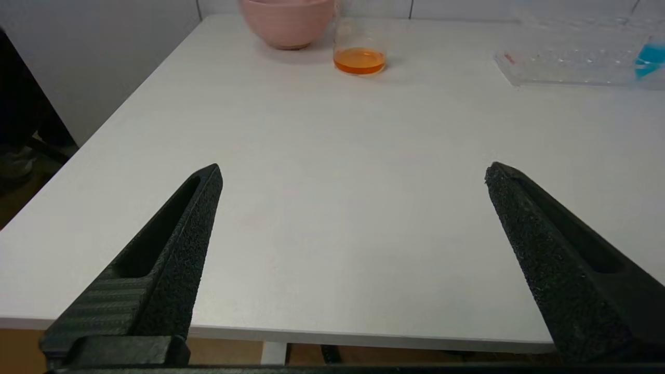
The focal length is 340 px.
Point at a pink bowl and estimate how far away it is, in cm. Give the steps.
Position in the image: (289, 22)
Edges: (248, 24), (327, 24)
Size in pixels = 327 - 248 = 79 px
Actual size: about 11.4 cm
Depth = focal length * actual size / size in pixels = 340 * 11.4 / 79 = 49.1 cm
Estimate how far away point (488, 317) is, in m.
0.22
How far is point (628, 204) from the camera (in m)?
0.29
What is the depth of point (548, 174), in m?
0.32
